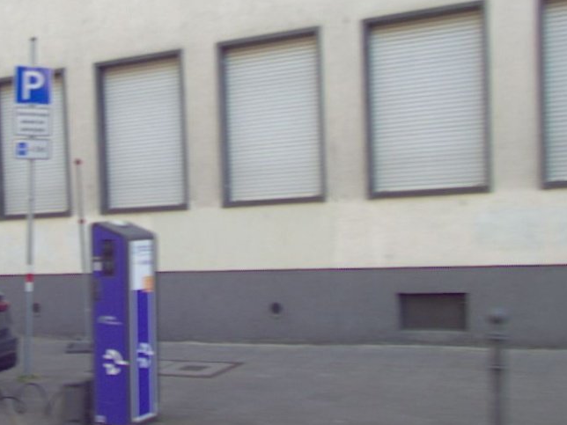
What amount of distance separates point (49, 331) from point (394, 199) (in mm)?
5121

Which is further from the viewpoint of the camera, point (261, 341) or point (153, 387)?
point (261, 341)

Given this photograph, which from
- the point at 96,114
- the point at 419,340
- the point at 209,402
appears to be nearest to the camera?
the point at 209,402

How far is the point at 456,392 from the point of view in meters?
8.53

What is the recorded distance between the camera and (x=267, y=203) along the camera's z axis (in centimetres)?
1136

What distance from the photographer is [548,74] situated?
1037cm

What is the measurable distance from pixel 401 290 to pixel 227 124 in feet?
9.61

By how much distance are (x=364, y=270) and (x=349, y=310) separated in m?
0.50

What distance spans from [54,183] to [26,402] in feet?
14.8

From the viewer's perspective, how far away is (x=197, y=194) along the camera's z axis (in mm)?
11490

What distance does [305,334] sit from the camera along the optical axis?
36.4 ft

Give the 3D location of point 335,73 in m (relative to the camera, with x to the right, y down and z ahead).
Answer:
(0.55, -1.60, 10.97)

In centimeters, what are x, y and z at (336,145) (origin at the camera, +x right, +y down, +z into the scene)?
(58, -77, 1094)

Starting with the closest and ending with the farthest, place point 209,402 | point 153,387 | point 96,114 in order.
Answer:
1. point 153,387
2. point 209,402
3. point 96,114

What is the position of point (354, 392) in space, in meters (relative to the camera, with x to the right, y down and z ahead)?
(0.63, 1.65, 8.51)

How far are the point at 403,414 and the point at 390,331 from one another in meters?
3.24

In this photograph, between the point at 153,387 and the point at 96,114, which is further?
the point at 96,114

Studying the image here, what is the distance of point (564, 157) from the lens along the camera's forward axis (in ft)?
34.2

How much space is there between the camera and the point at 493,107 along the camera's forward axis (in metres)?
10.4

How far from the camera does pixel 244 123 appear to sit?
1146 centimetres

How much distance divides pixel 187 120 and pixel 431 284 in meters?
3.61

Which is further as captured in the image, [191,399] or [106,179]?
[106,179]

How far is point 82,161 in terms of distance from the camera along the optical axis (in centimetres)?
1206
